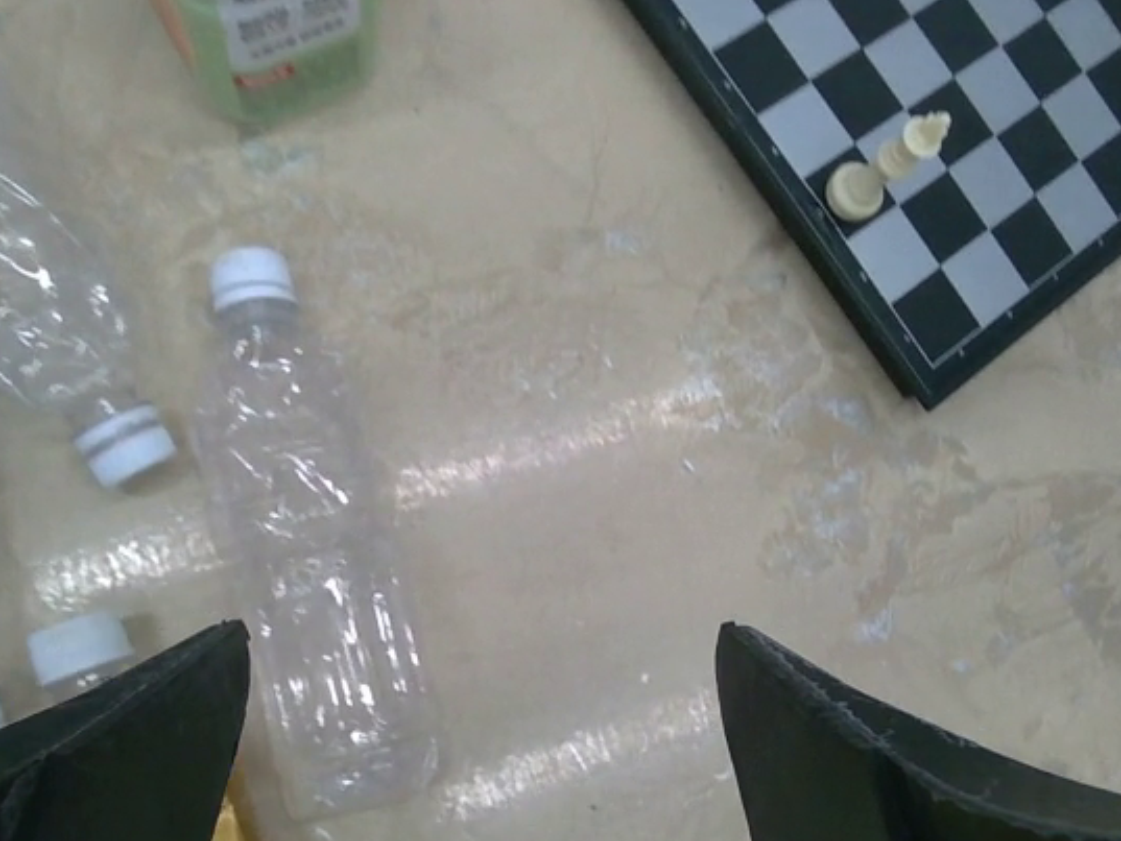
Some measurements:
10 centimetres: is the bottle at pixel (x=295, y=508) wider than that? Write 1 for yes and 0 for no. 0
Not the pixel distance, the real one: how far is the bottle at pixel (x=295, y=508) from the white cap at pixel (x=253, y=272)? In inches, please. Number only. 3.6
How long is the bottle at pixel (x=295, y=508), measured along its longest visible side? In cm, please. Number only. 21.9
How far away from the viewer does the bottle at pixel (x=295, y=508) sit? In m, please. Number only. 0.330
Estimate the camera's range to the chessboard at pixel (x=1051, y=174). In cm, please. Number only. 40.3
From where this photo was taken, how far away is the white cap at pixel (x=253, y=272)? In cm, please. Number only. 30.4
